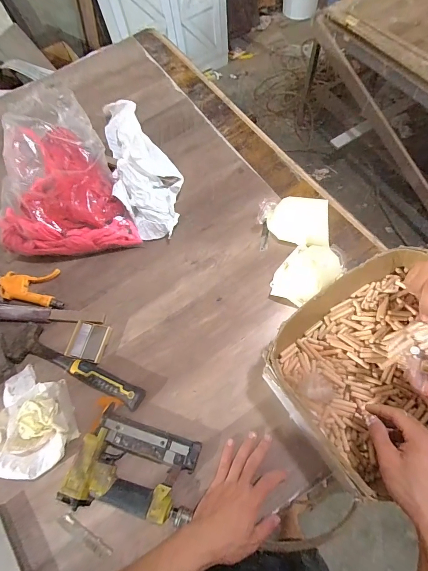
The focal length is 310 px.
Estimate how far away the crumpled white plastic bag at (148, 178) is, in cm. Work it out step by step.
Edge pixels: (103, 107), (177, 223)
Actual span across the line of sight: about 32.2 cm
Span in pixels = sqrt((177 - 103)^2 + (223 - 107)^2) = 138 px
Distance = focal length * actual span / span in pixels = 310 * 32.2 / 138 = 72.3 cm
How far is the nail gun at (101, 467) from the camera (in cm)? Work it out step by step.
Edge pixels: (73, 461), (192, 516)
Actual span across the line of sight: about 21.1 cm
Span in pixels = sqrt((192 - 73)^2 + (516 - 461)^2) = 131 px
Distance = focal length * actual span / span in pixels = 310 * 21.1 / 131 = 49.9 cm
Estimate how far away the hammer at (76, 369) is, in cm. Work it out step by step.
Edge pixels: (14, 337), (136, 409)
Actual span across the line of sight: about 26.2 cm
Span in pixels = sqrt((136 - 14)^2 + (409 - 337)^2) = 142 px
Distance = focal length * actual span / span in pixels = 310 * 26.2 / 142 = 57.2 cm
